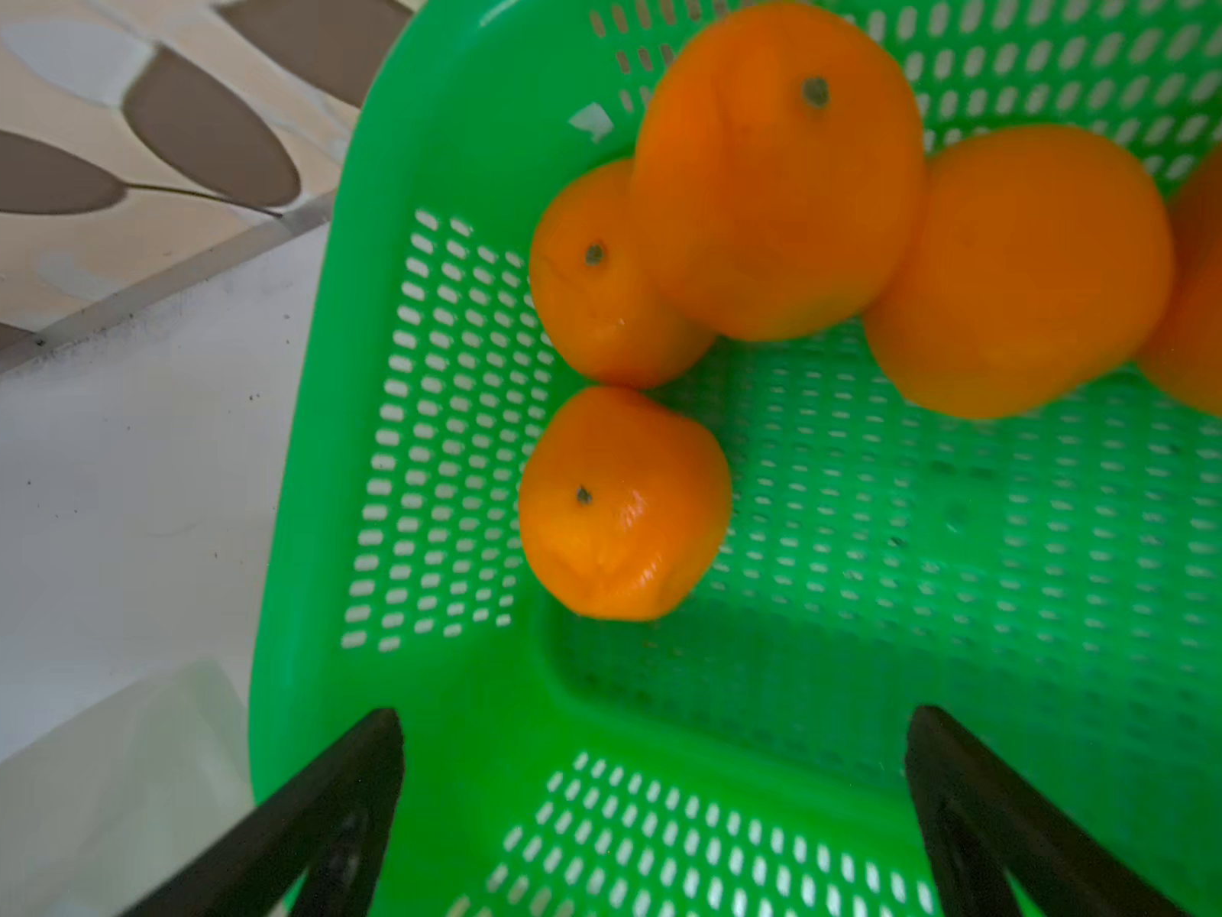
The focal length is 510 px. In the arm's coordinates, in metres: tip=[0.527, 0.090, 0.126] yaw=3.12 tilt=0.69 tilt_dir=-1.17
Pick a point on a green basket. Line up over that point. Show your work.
Green basket: at (1013, 556)
Where the gripper would land: (740, 636)
Error right in the image ~ 0.090 m
Error up in the image ~ 0.030 m
Image right, in the arm's axes = (cos(yaw), sin(yaw)) = (cos(3.12), sin(3.12)) = (-1.000, 0.022)
Image up, in the arm's axes = (-sin(yaw), cos(yaw)) = (-0.022, -1.000)
Move = error right * image right + error up * image up = 0.090 * (-1.000, 0.022) + 0.030 * (-0.022, -1.000) = (-0.091, -0.028) m
Goal = tip + move = (0.527, 0.090) + (-0.091, -0.028) = (0.436, 0.062) m
Distance to move = sqrt((-0.091)**2 + (-0.028)**2) = 0.095 m
Lined up before moving (within 0.02 m)? 0.095 >= 0.02, so no
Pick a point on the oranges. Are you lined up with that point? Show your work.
Oranges: at (777, 175)
Where the gripper would land: (740, 636)
Error right in the image ~ 0.025 m
Error up in the image ~ 0.115 m
Image right, in the arm's axes = (cos(yaw), sin(yaw)) = (cos(3.12), sin(3.12)) = (-1.000, 0.022)
Image up, in the arm's axes = (-sin(yaw), cos(yaw)) = (-0.022, -1.000)
Move = error right * image right + error up * image up = 0.025 * (-1.000, 0.022) + 0.115 * (-0.022, -1.000) = (-0.028, -0.114) m
Goal = tip + move = (0.527, 0.090) + (-0.028, -0.114) = (0.499, -0.024) m
Distance to move = sqrt((-0.028)**2 + (-0.114)**2) = 0.117 m
Lined up (within 0.02 m)? 0.117 >= 0.02, so no
